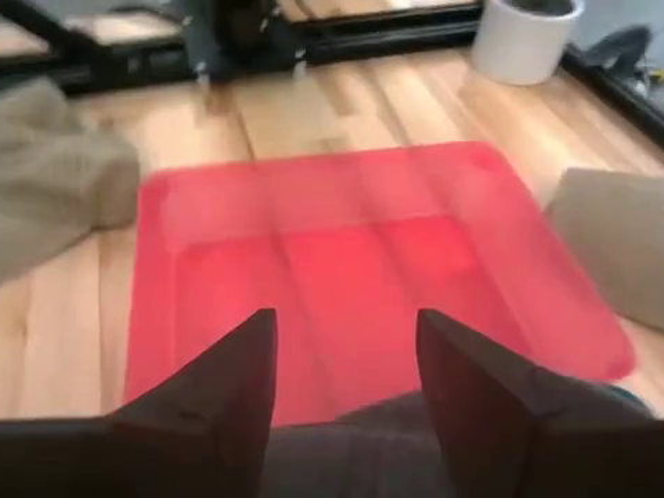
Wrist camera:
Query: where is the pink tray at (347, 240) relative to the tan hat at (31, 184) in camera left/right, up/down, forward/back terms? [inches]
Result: right: 9.0, then down: 1.5, then forward: 1.4
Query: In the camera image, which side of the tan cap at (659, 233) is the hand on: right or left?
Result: left
